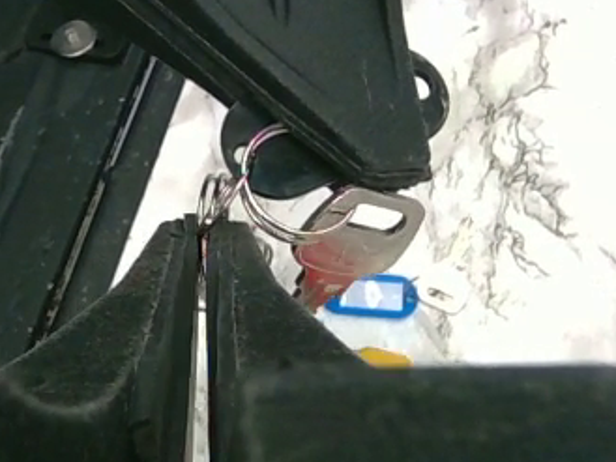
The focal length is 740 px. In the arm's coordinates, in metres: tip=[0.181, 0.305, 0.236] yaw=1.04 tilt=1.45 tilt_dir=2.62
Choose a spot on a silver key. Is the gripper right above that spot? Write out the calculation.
Silver key: at (362, 231)
Where the gripper would land: (269, 453)
Error right in the image ~ 0.030 m
Error up in the image ~ -0.002 m
Image right, in the arm's axes = (cos(yaw), sin(yaw)) = (cos(1.04), sin(1.04)) = (0.506, 0.862)
Image up, in the arm's axes = (-sin(yaw), cos(yaw)) = (-0.862, 0.506)
Move = error right * image right + error up * image up = 0.030 * (0.506, 0.862) + (-0.002) * (-0.862, 0.506) = (0.017, 0.025) m
New position = tip + move = (0.181, 0.305) + (0.017, 0.025) = (0.198, 0.330) m
Distance to move = sqrt(0.017**2 + 0.025**2) = 0.030 m
Lined up (within 0.02 m)? 0.030 >= 0.02, so no
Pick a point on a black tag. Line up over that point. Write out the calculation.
Black tag: at (281, 161)
Where the gripper would land: (269, 453)
Error right in the image ~ 0.015 m
Error up in the image ~ 0.006 m
Image right, in the arm's axes = (cos(yaw), sin(yaw)) = (cos(1.04), sin(1.04)) = (0.506, 0.862)
Image up, in the arm's axes = (-sin(yaw), cos(yaw)) = (-0.862, 0.506)
Move = error right * image right + error up * image up = 0.015 * (0.506, 0.862) + 0.006 * (-0.862, 0.506) = (0.002, 0.016) m
New position = tip + move = (0.181, 0.305) + (0.002, 0.016) = (0.183, 0.321) m
Distance to move = sqrt(0.002**2 + 0.016**2) = 0.016 m
Lined up already (within 0.02 m)? 0.016 < 0.02, so yes
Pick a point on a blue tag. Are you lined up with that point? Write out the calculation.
Blue tag: at (366, 298)
Where the gripper would land: (269, 453)
Error right in the image ~ 0.050 m
Error up in the image ~ 0.070 m
Image right, in the arm's axes = (cos(yaw), sin(yaw)) = (cos(1.04), sin(1.04)) = (0.506, 0.862)
Image up, in the arm's axes = (-sin(yaw), cos(yaw)) = (-0.862, 0.506)
Move = error right * image right + error up * image up = 0.050 * (0.506, 0.862) + 0.070 * (-0.862, 0.506) = (-0.035, 0.079) m
New position = tip + move = (0.181, 0.305) + (-0.035, 0.079) = (0.146, 0.384) m
Distance to move = sqrt((-0.035)**2 + 0.079**2) = 0.086 m
Lined up (within 0.02 m)? 0.086 >= 0.02, so no
